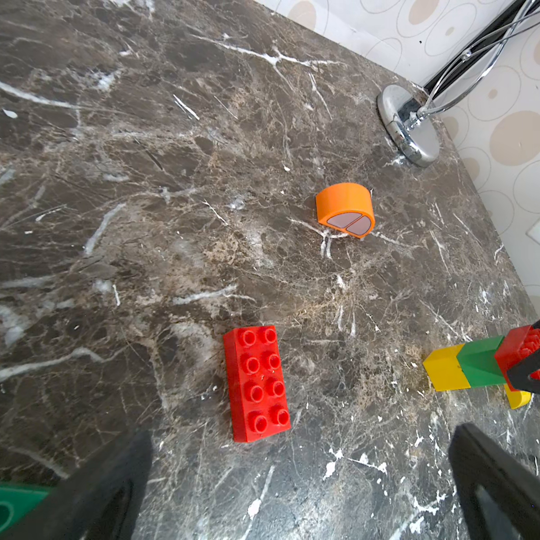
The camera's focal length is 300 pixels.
Query: Tell me the distance from the viewpoint to the orange dome. Measure in cm. Just the number.
Result: 29.5
Query: Tell me the distance from the viewpoint to the loose red oblong brick. Measure in cm. Just the number.
Result: 19.1
Query: How wide must the gripper open to fit around the loose red oblong brick? Measure in cm. Just the number.
Result: 3.6
Query: For a two-finger grasp, how wide is the orange dome? Measure in cm. Just the number.
Result: 5.7
Query: How far is it from the orange dome at (344, 210) over to the loose red oblong brick at (256, 383)? Measure in cm. Just the number.
Result: 17.5
